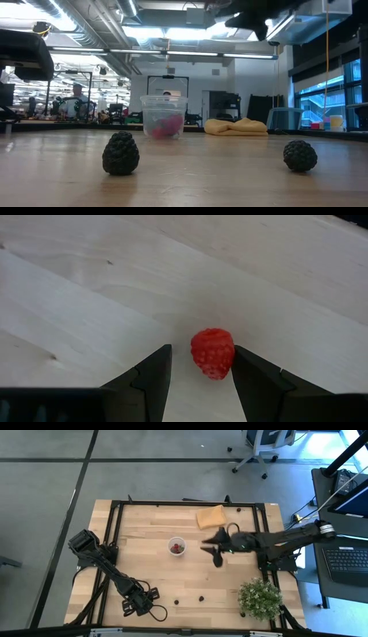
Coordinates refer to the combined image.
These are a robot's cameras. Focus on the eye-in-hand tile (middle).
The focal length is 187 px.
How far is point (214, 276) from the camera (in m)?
0.109
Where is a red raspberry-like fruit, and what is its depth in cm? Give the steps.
Location: (212, 353)
Edge pixels: (212, 328), (212, 378)
Apparent size = 378 − 328 = 50 px
Physical size ≈ 2.7 cm
Depth = focal length × physical size ÷ apparent size = 187 × 2.7 ÷ 50 = 10.1 cm
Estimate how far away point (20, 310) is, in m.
0.118
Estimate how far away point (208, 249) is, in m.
0.109
